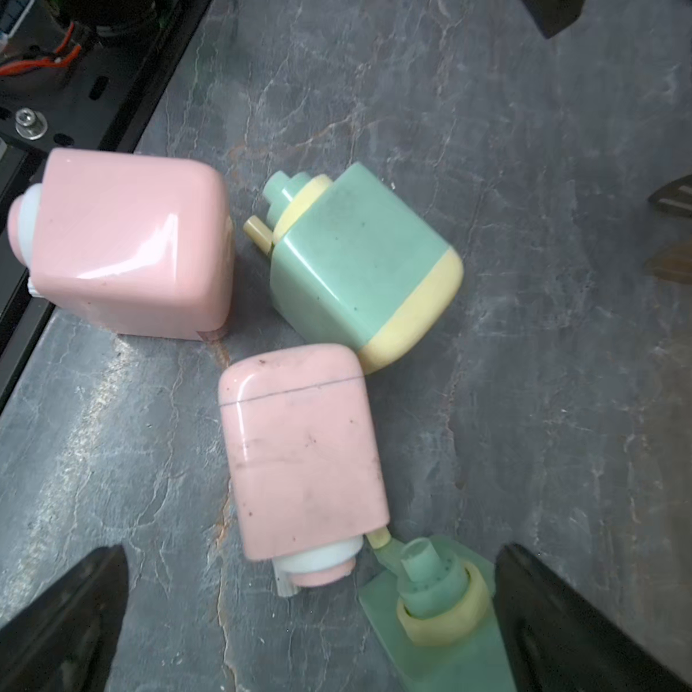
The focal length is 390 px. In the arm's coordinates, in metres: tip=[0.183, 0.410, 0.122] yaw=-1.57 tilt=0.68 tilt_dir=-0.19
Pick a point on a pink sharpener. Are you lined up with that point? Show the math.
Pink sharpener: at (300, 455)
Where the gripper would land if lowered straight down: (296, 531)
Error right in the image ≈ 0.001 m
Error up in the image ≈ 0.023 m
Image right, in the arm's axes = (cos(yaw), sin(yaw)) = (cos(-1.57), sin(-1.57)) = (0.001, -1.000)
Image up, in the arm's axes = (-sin(yaw), cos(yaw)) = (1.000, 0.001)
Move = error right × image right + error up × image up = 0.001 × (0.001, -1.000) + 0.023 × (1.000, 0.001) = (0.023, -0.001) m
Goal = tip + move = (0.183, 0.410) + (0.023, -0.001) = (0.206, 0.409) m
Distance to move = √(0.023² + (-0.001)²) = 0.023 m
Lined up (within 0.02 m)? 0.023 ≥ 0.02, so no
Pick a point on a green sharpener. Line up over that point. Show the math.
Green sharpener: at (432, 600)
Where the gripper would land if lowered straight down: (296, 531)
Error right in the image ≈ 0.051 m
Error up in the image ≈ -0.025 m
Image right, in the arm's axes = (cos(yaw), sin(yaw)) = (cos(-1.57), sin(-1.57)) = (0.001, -1.000)
Image up, in the arm's axes = (-sin(yaw), cos(yaw)) = (1.000, 0.001)
Move = error right × image right + error up × image up = 0.051 × (0.001, -1.000) + (-0.025) × (1.000, 0.001) = (-0.025, -0.051) m
Goal = tip + move = (0.183, 0.410) + (-0.025, -0.051) = (0.158, 0.359) m
Distance to move = √((-0.025)² + (-0.051)²) = 0.057 m
Already lined up (within 0.02 m)? 0.057 ≥ 0.02, so no
